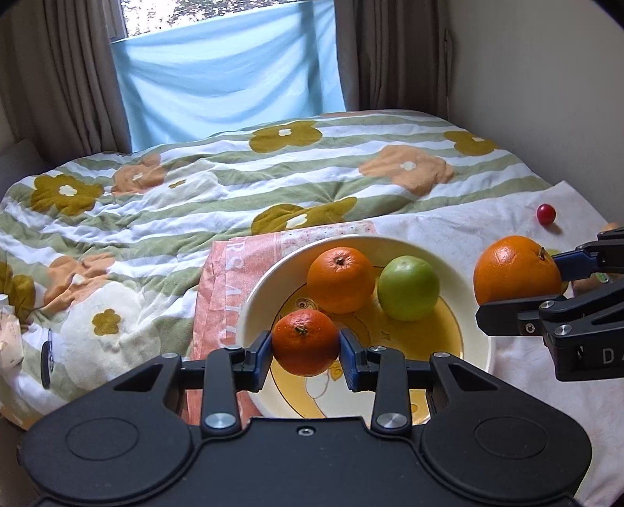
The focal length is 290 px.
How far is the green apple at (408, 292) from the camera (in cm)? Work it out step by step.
Actual size ≈ 5.2 cm
Edge pixels: (408, 256), (408, 321)
Size in pixels = 321 − 256 = 65 px
Distance from the camera = focal length × actual size / size in pixels = 290 × 5.2 / 65 = 23.2 cm
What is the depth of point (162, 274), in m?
0.595
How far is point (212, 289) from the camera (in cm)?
27.7
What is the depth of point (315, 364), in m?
0.137
